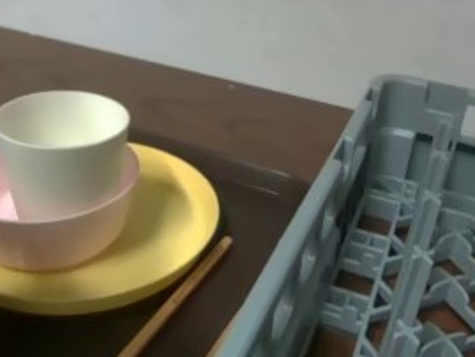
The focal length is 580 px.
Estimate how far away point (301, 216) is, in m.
0.264
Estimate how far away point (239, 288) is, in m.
0.356
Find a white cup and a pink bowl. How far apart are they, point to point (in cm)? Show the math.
White cup: at (60, 129), depth ~ 35.5 cm
Pink bowl: at (48, 244), depth ~ 32.8 cm
Difference across the image ~ 6.8 cm
Depth difference = 35.5 - 32.8 = 2.7 cm
Total distance = sqrt(difference across the image**2 + depth difference**2) = sqrt(6.8**2 + 2.7**2) = 7.3 cm
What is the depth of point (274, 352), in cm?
23.8
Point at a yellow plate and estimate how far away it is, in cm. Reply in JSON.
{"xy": [158, 246], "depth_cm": 37.7}
